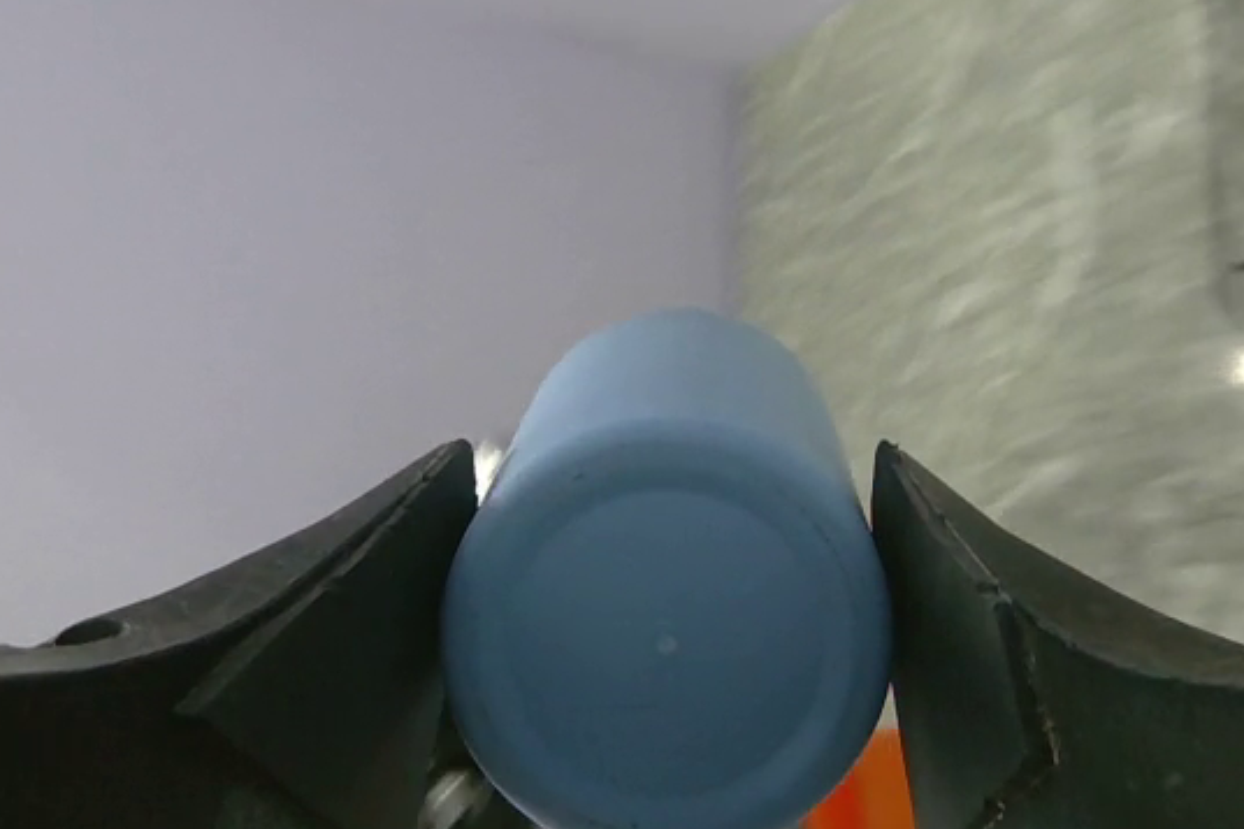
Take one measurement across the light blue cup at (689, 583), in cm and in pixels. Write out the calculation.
Real span ≈ 5.6 cm
Edge pixels: (445, 663), (866, 526)
Apparent span = √((866 − 445)² + (663 − 526)²) = 443 px
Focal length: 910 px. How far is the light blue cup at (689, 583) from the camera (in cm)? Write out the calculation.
Distance from the camera = focal length × real span ÷ apparent span = 910 × 5.6 ÷ 443 = 11.5 cm
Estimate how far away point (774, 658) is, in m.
0.111
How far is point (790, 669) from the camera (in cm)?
11.1
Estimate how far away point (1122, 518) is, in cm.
51.7
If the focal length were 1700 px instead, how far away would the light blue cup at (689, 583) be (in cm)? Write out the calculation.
Distance from the camera = focal length × real span ÷ apparent span = 1700 × 5.6 ÷ 443 = 21.5 cm
